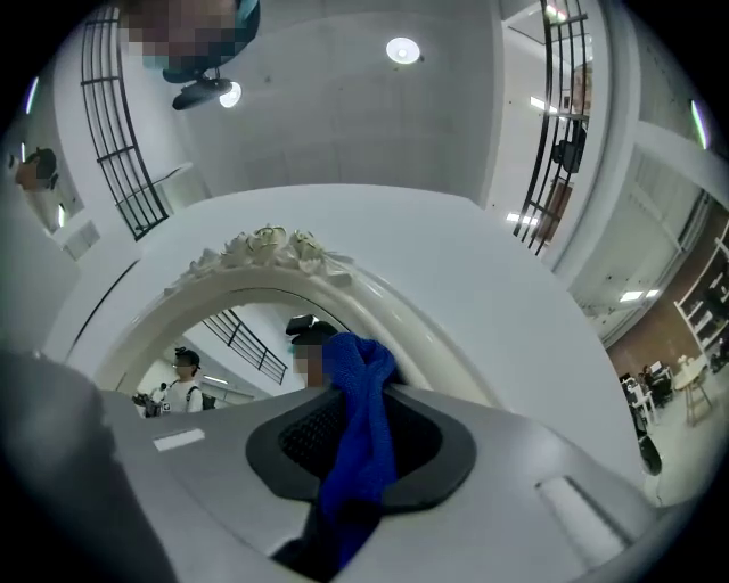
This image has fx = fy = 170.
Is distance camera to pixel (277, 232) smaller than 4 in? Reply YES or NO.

NO

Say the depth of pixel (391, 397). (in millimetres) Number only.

86

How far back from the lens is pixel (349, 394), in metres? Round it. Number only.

0.09

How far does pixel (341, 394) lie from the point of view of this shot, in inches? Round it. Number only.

3

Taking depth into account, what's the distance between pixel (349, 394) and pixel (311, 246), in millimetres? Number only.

153

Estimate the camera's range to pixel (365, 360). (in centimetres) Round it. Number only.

11

